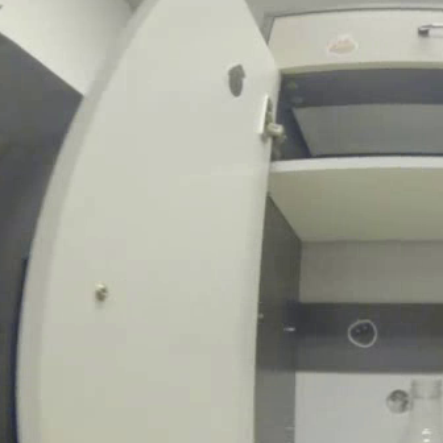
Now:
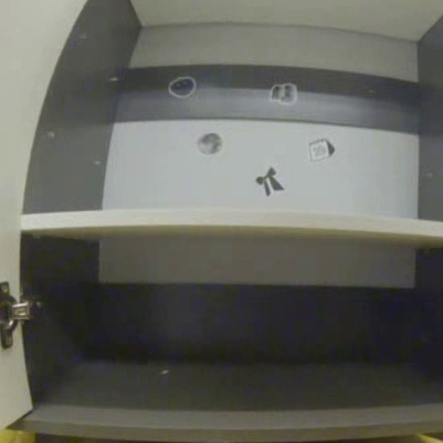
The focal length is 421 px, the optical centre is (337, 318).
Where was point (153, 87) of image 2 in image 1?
[331, 333]
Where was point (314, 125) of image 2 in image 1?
out of view
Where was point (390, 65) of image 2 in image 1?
out of view
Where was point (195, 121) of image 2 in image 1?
[381, 375]
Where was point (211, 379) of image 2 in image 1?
out of view
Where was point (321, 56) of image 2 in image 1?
out of view
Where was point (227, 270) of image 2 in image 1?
out of view
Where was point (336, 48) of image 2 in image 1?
out of view
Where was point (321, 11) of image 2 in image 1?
out of view
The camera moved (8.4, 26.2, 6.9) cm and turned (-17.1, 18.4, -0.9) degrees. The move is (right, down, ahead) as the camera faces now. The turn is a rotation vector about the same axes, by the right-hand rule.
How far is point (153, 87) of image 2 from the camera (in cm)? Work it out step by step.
Match in image 1: (331, 333)
Lens distortion: too large to triangulate
Estimated depth ≈ 55.2 cm
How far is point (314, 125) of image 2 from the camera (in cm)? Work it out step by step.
Match in image 1: out of view, so can't triangulate
Estimated depth ≈ 62.7 cm
